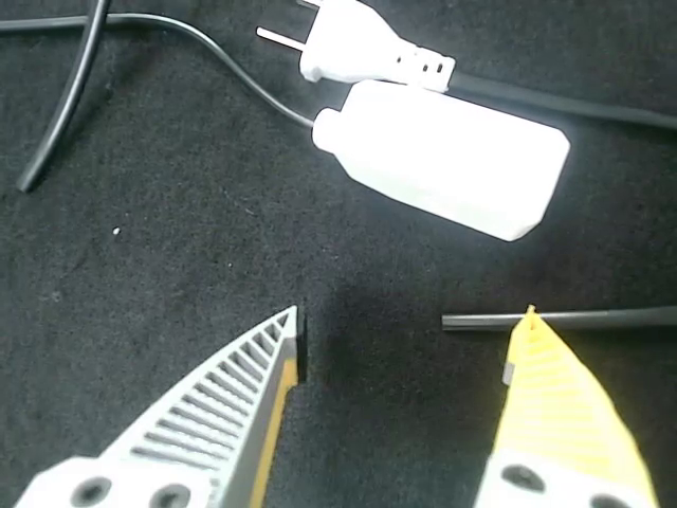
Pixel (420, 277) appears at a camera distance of 153 millimeters.
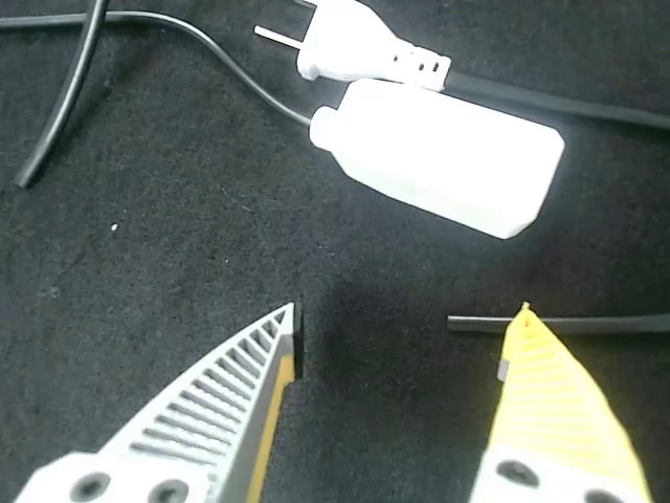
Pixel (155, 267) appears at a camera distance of 172 millimeters.
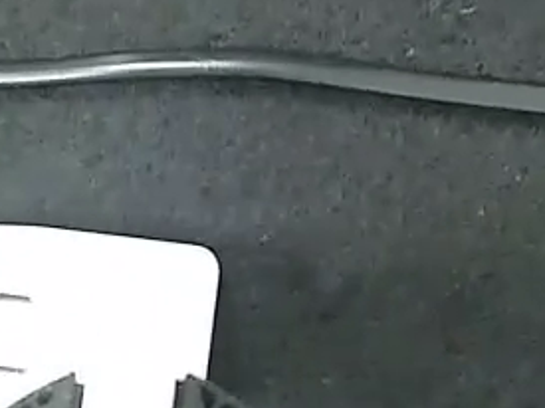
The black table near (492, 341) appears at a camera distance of 155 millimeters.
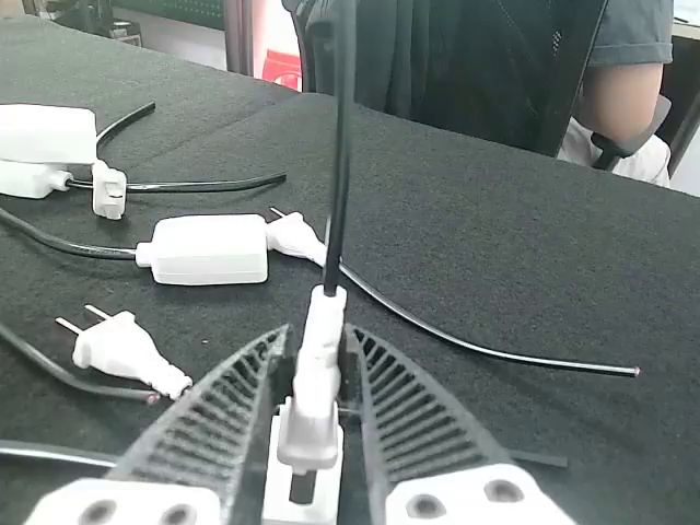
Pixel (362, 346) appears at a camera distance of 126 millimeters.
